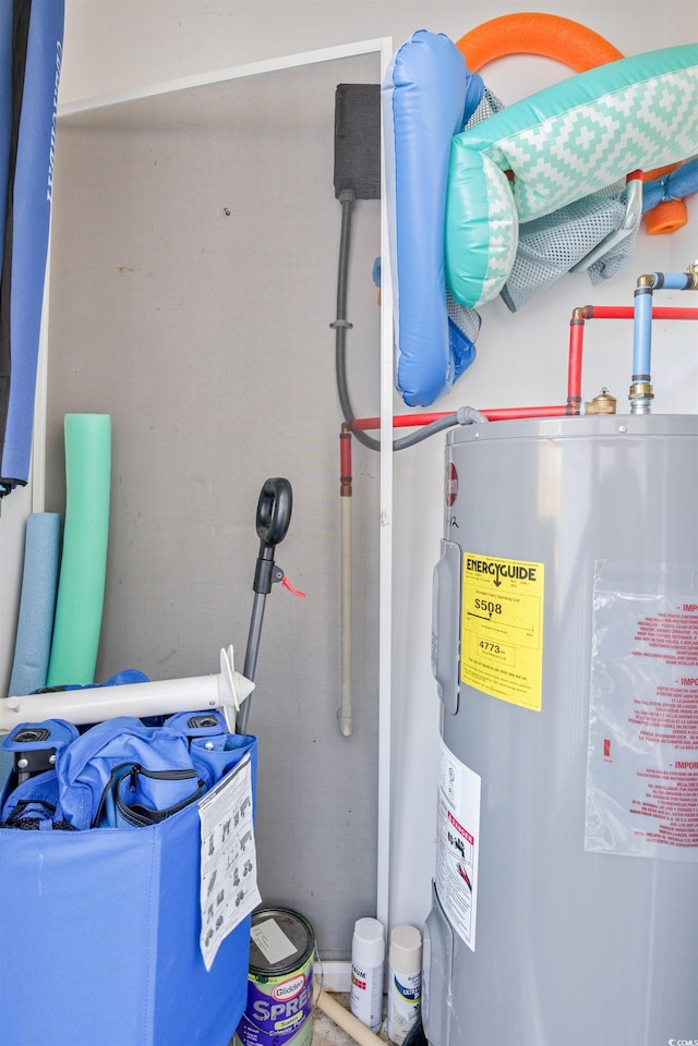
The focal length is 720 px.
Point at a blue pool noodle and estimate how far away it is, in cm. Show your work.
Location: (36, 604)
Opposite edges: (25, 693), (47, 512)
Span in the image = sqrt((47 - 25)^2 + (693 - 512)^2) = 182 px
Physical span: about 31.9 cm
Distance = focal length * physical span / span in the image = 720 * 31.9 / 182 = 126.2 cm
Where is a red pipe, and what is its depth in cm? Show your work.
Location: (489, 414)
Opposite edges: (347, 425), (567, 410)
Span in the image = sqrt((567 - 347)^2 + (425 - 410)^2) = 221 px
Physical span: about 38.1 cm
Distance = focal length * physical span / span in the image = 720 * 38.1 / 221 = 124.1 cm
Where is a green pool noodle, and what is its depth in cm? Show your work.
Location: (82, 549)
Opposite edges: (73, 682), (93, 414)
Span in the image = sqrt((93 - 73)^2 + (682 - 414)^2) = 269 px
Physical span: about 47.4 cm
Distance = focal length * physical span / span in the image = 720 * 47.4 / 269 = 126.9 cm
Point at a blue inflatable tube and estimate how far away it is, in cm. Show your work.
Location: (421, 209)
Opposite edges: (421, 405), (424, 29)
Span in the image = sqrt((424 - 421)^2 + (405 - 29)^2) = 376 px
Physical span: about 54.3 cm
Distance = focal length * physical span / span in the image = 720 * 54.3 / 376 = 104.0 cm
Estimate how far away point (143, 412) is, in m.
1.319
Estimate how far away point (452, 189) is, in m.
1.032
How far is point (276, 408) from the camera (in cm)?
127.6
